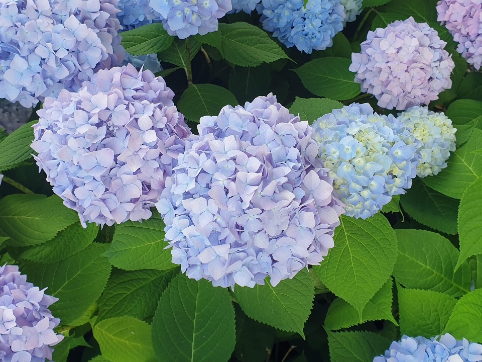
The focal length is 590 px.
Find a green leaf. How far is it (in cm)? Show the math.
Location: (359, 259)
Edge pixels: (342, 297), (379, 213)
Size in pixels = √((379 - 342)² + (297 - 213)²) = 92 px
True size ≈ 9.7 cm
Distance = focal length · true size / size in pixels = 590 · 9.7 / 92 = 62.2 cm
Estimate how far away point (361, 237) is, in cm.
62.9
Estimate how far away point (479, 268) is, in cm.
67.2
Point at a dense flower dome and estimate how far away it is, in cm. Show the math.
Location: (249, 197)
Edge pixels: (219, 285), (282, 107)
Size in pixels = √((282 - 219)² + (285 - 107)²) = 189 px
True size ≈ 16.7 cm
Distance = focal length · true size / size in pixels = 590 · 16.7 / 189 = 52.1 cm
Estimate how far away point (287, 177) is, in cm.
52.3
